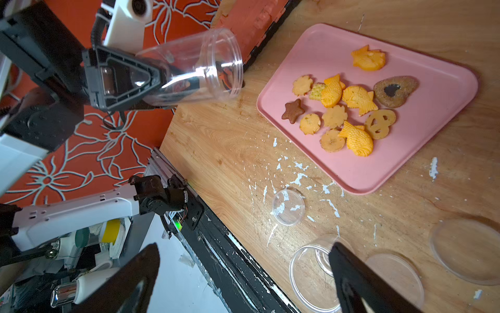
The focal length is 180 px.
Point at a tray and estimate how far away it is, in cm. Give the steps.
Location: (320, 56)
Edges: (302, 34), (423, 145)
Span in the image = √((423 − 302)² + (145 − 34)²) = 164 px
True span ≈ 31.9 cm
Distance from the camera = focal length × true span / span in the image = 180 × 31.9 / 164 = 35.0 cm
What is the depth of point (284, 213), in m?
0.358
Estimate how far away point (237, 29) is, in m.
0.485
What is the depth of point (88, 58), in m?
0.201
